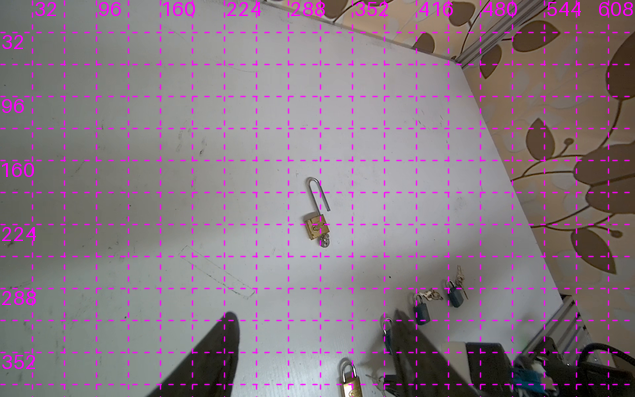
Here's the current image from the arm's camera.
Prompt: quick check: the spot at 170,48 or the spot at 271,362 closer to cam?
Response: spot at 271,362

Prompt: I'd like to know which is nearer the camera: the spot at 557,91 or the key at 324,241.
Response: key at 324,241

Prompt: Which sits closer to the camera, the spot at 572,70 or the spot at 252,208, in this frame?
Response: spot at 252,208

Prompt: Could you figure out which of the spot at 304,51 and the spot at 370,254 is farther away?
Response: spot at 304,51

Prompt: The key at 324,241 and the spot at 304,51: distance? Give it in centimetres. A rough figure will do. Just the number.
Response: 33

